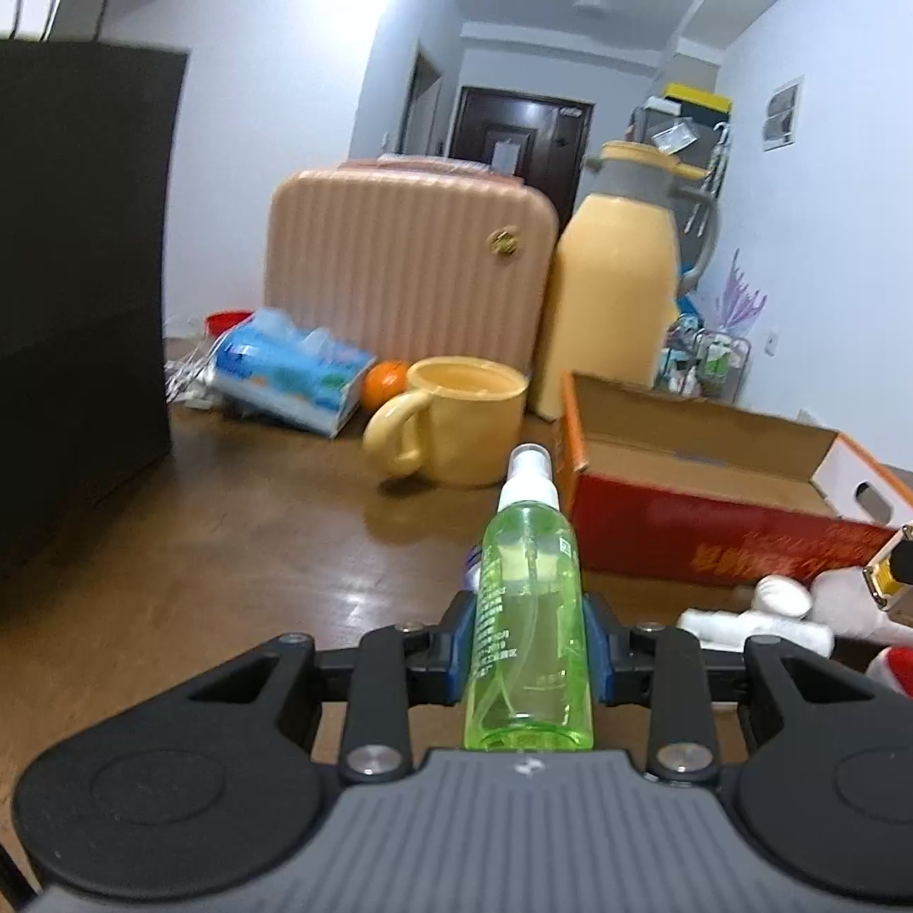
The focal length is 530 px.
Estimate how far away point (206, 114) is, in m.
2.018
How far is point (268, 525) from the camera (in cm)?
32.2
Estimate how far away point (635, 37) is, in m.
3.088
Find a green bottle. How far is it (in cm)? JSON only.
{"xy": [527, 688], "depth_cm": 10.9}
